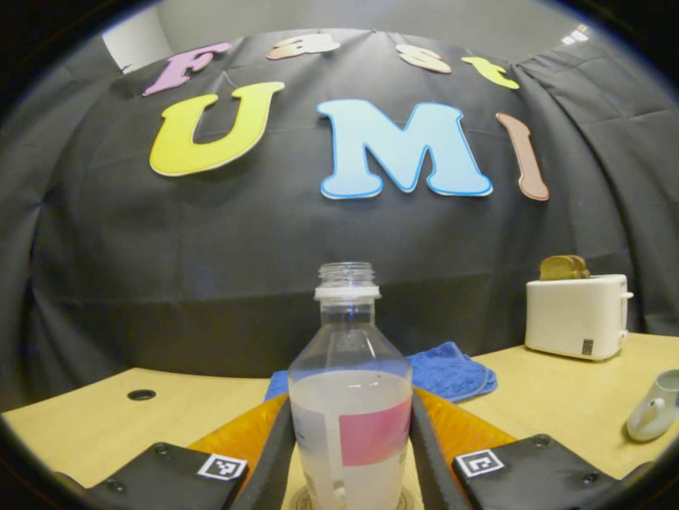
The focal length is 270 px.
<question>Where along the depth axis is the spot at pixel (330, 450), counting from the camera? Answer in a sentence.</question>
<answer>I'd estimate 87 millimetres.</answer>
<question>At what distance from the camera does the spot at pixel (545, 239) appear? Tell me briefly.</question>
<answer>499 millimetres, roughly.</answer>
<question>Determine whether the spot at pixel (212, 228) or the spot at pixel (377, 459) is closer to the camera. Tell me briefly.</question>
<answer>The spot at pixel (377, 459).</answer>
<question>How far off is the spot at pixel (414, 126) from whoever took this picture? Tell me briefly.</question>
<answer>Somewhere near 501 millimetres.</answer>
<question>Need depth of the spot at pixel (407, 229) from the camera. Answer in a sentence.</question>
<answer>I'd estimate 463 millimetres.</answer>
<question>How much is the distance from the spot at pixel (407, 229) to the spot at pixel (545, 239)? Tell me briefly.</question>
<answer>Looks like 379 millimetres.</answer>
